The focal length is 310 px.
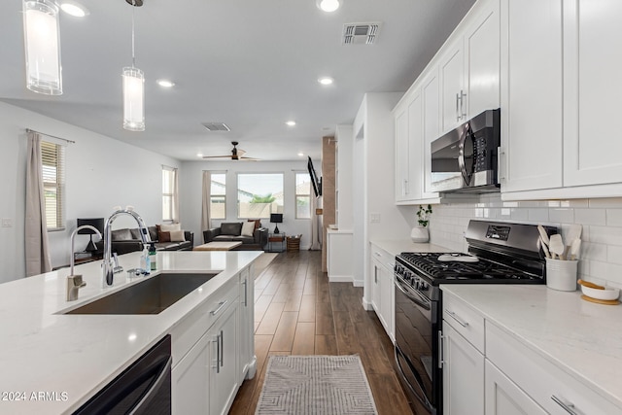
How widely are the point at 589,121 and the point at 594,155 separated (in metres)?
0.12

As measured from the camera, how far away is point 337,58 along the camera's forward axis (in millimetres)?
2936

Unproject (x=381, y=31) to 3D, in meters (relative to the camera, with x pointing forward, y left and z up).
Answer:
(2.48, -0.57, 1.42)

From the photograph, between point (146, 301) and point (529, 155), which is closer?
point (529, 155)

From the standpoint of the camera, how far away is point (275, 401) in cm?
203

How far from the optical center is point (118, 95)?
13.0 feet

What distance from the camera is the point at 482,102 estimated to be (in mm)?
1742

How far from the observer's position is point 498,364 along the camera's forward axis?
110 cm

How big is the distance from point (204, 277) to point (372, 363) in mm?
1566

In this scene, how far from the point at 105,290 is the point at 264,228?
7.42 meters

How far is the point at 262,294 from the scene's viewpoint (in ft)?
14.7

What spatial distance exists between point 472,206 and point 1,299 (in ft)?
9.55

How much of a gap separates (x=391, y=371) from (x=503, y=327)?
164 centimetres

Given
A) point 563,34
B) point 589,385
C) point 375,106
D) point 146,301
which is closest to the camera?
point 589,385

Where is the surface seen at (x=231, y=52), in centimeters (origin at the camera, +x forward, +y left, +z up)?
(284, 73, 143)

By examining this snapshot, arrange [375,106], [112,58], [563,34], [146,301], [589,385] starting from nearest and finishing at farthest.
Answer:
[589,385], [563,34], [146,301], [112,58], [375,106]

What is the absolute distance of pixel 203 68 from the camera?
10.4 ft

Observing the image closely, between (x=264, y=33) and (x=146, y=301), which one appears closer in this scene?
(x=146, y=301)

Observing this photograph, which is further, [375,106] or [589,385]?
[375,106]

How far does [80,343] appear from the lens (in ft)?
2.83

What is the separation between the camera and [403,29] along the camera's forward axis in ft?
8.08

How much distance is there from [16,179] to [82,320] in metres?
4.88

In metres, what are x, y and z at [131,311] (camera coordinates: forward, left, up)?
(1.65, 0.96, -0.56)
